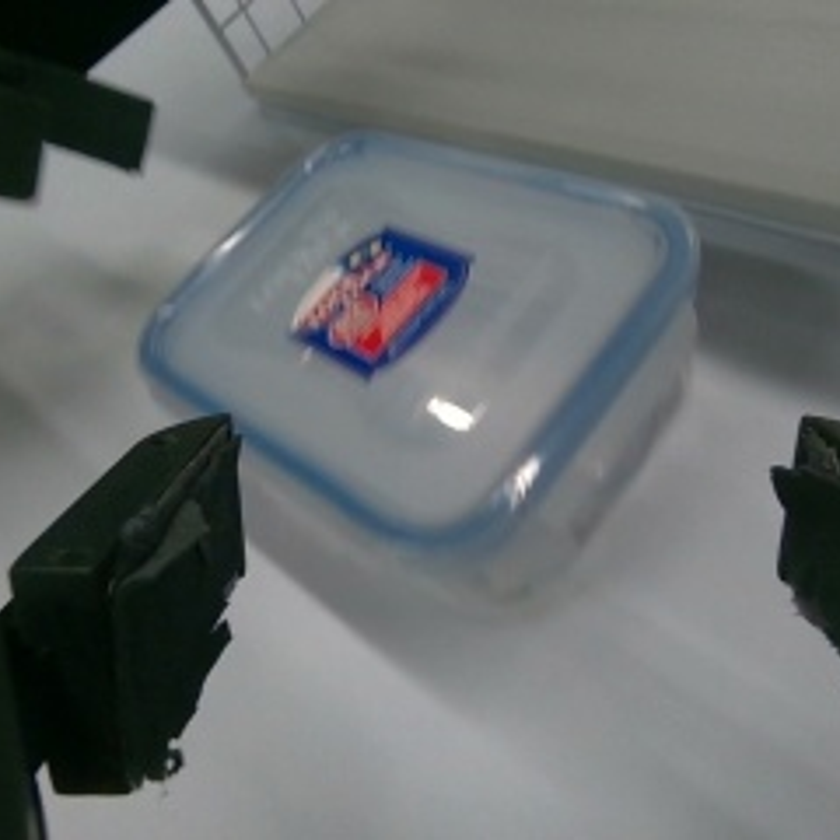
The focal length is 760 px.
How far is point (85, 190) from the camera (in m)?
0.36
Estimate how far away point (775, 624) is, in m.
0.15
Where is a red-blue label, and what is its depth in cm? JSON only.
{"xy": [383, 302], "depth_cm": 16.8}
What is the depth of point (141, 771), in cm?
7.0
